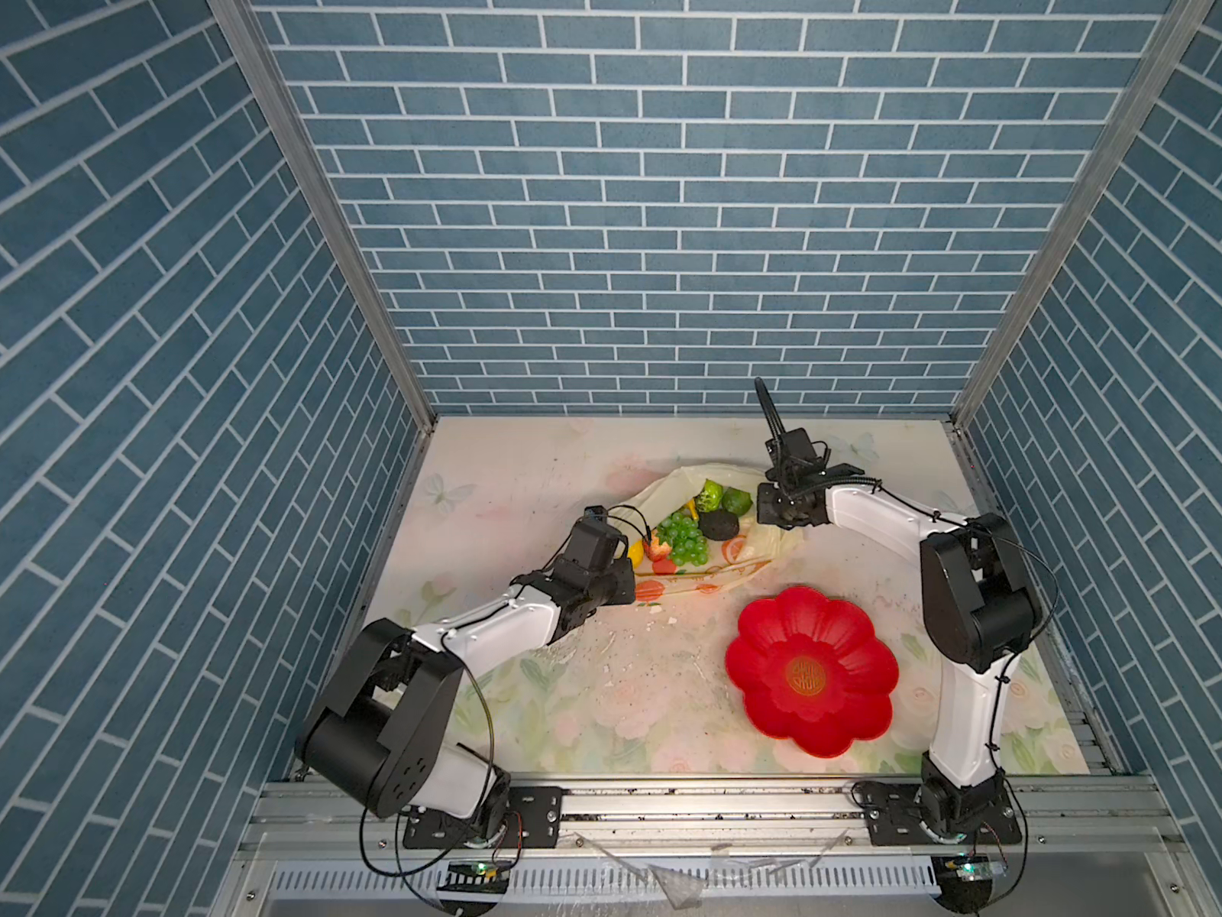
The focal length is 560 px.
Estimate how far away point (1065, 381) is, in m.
0.95
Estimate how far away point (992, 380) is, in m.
1.17
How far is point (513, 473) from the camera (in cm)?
113.9
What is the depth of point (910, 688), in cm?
86.6
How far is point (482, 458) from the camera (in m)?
1.16
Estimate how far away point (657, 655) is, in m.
0.90
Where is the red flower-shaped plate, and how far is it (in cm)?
(809, 669), 88.0 cm
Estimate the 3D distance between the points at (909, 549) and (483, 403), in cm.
96.7
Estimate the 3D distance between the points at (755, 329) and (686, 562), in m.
0.47
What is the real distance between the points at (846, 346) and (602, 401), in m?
0.53
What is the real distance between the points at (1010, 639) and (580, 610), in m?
0.46
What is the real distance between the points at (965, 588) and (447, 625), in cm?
48.9
